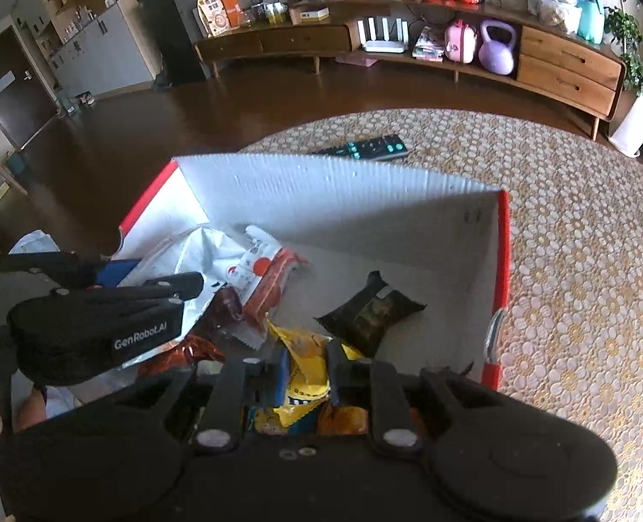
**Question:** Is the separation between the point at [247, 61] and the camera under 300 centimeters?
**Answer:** yes

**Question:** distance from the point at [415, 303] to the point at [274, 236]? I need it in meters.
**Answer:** approx. 0.153 meters

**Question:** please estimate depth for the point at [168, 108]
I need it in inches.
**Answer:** approx. 73.7 inches

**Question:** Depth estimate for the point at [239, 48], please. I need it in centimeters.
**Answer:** approx. 164.4 centimeters

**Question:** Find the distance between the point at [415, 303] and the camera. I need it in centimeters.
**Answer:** approx. 23.4 centimeters

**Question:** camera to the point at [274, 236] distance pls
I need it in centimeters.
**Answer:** approx. 31.3 centimeters

